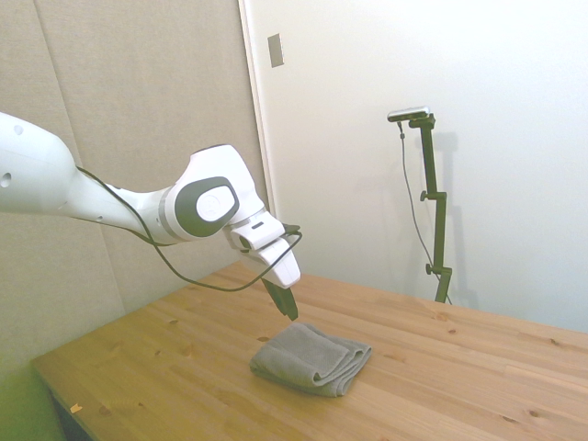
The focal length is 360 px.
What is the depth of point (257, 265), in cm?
67.1
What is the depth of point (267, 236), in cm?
58.6
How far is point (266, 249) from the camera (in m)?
0.588
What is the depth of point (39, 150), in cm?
39.6
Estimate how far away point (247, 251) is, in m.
0.647
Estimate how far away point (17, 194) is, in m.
0.389
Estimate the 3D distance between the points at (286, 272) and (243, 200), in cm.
13.9
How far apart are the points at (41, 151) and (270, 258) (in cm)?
33.1
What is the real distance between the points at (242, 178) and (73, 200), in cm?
24.4
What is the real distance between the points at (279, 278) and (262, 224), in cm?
9.5
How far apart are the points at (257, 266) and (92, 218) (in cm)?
28.3
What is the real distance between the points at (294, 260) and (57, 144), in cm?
36.0
